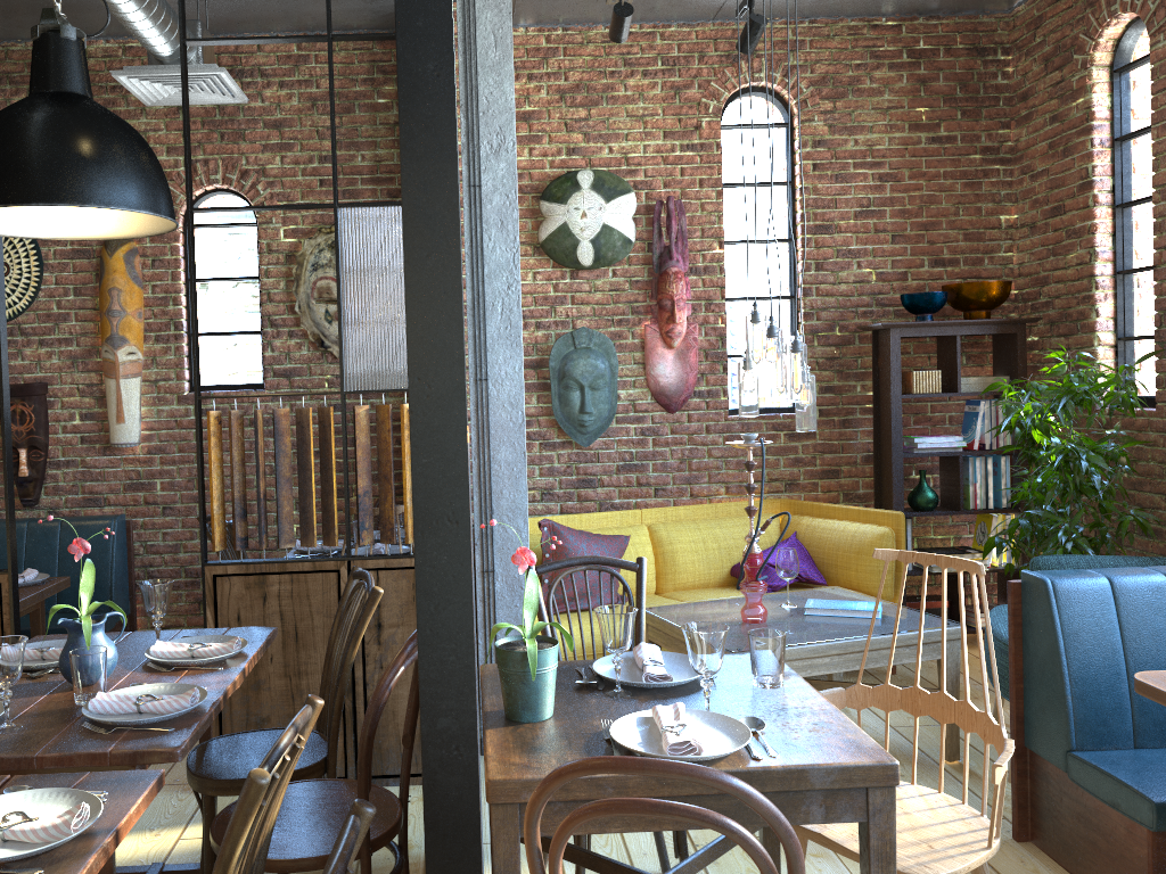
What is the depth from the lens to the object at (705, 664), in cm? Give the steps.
Opposite edges: (709, 622), (707, 710)
Physical size parallel to the image plane ≈ 18.0 cm
Apparent size = √((709 − 707)² + (710 − 622)²) = 88 px
Focal length ≈ 1000 px
Distance = focal length × physical size / apparent size = 1000 × 18.0 / 88 = 204.5 cm
